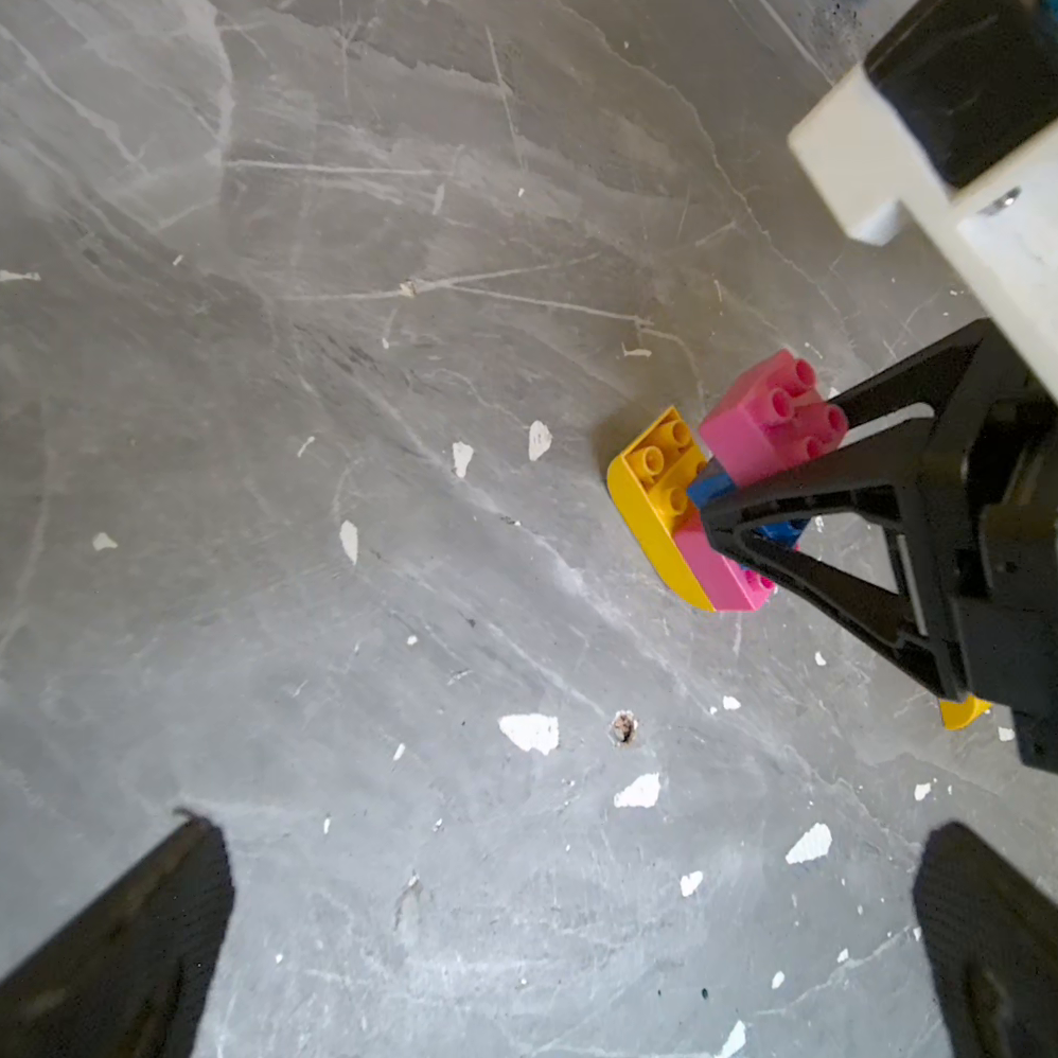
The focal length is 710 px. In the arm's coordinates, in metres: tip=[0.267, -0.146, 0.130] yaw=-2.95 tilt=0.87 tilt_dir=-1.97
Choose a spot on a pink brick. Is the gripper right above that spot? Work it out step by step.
Pink brick: at (735, 585)
Going straight down, the gripper lands at: (320, 745)
Gap right in the image ≈ 0.120 m
Gap up in the image ≈ 0.042 m
Image right, in the arm's axes = (cos(yaw), sin(yaw)) = (cos(-2.95), sin(-2.95)) = (-0.982, -0.190)
Image up, in the arm's axes = (-sin(yaw), cos(yaw)) = (0.190, -0.982)
Move = gap right · image right + gap up · image up = 0.120 · (-0.982, -0.190) + 0.042 · (0.190, -0.982) = (-0.110, -0.064) m
Goal = tip + move = (0.267, -0.146) + (-0.110, -0.064) = (0.157, -0.210) m
Length of the move = √((-0.110)² + (-0.064)²) = 0.127 m
Lined up (within 0.02 m)? 0.127 ≥ 0.02, so no
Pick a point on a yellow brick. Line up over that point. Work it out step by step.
Yellow brick: at (654, 485)
Going straight down, the gripper lands at: (320, 745)
Gap right in the image ≈ 0.100 m
Gap up in the image ≈ 0.073 m
Image right, in the arm's axes = (cos(yaw), sin(yaw)) = (cos(-2.95), sin(-2.95)) = (-0.982, -0.190)
Image up, in the arm's axes = (-sin(yaw), cos(yaw)) = (0.190, -0.982)
Move = gap right · image right + gap up · image up = 0.100 · (-0.982, -0.190) + 0.073 · (0.190, -0.982) = (-0.084, -0.091) m
Goal = tip + move = (0.267, -0.146) + (-0.084, -0.091) = (0.183, -0.237) m
Length of the move = √((-0.084)² + (-0.091)²) = 0.124 m
Lined up before moving (within 0.02 m)? 0.124 ≥ 0.02, so no
